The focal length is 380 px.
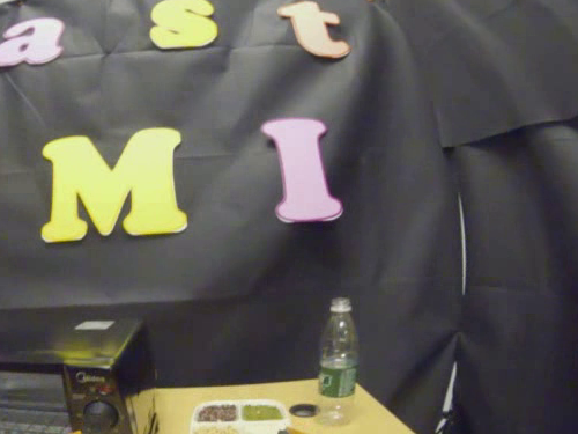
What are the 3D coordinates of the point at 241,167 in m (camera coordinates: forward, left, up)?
(0.892, 0.110, 0.137)

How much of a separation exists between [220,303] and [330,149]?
1.682 ft

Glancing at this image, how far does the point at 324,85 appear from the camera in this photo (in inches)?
39.65

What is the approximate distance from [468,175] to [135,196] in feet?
2.80

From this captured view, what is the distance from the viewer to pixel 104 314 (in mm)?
731

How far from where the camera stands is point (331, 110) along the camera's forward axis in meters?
0.98

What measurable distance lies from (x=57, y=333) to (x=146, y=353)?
0.470 ft

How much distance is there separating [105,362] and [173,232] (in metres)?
0.54

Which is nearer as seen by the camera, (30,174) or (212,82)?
(30,174)

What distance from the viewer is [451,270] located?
926 mm

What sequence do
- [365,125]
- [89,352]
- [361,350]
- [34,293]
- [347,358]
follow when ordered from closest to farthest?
[89,352]
[347,358]
[34,293]
[361,350]
[365,125]

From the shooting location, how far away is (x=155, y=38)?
93.0 cm

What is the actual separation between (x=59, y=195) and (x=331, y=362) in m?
0.72

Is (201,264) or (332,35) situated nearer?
(201,264)

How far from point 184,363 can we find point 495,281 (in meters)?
0.79

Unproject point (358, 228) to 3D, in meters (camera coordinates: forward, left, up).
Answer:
(0.933, -0.178, -0.027)

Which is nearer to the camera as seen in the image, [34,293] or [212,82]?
[34,293]

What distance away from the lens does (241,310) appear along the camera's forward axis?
809mm

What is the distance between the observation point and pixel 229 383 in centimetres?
76.3

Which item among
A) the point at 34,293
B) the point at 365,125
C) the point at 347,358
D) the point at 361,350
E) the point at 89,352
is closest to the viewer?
the point at 89,352

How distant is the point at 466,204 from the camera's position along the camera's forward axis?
36.36 inches

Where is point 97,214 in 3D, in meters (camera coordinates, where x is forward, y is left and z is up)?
(0.777, 0.433, 0.019)

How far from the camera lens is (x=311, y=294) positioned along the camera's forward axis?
86.3 cm
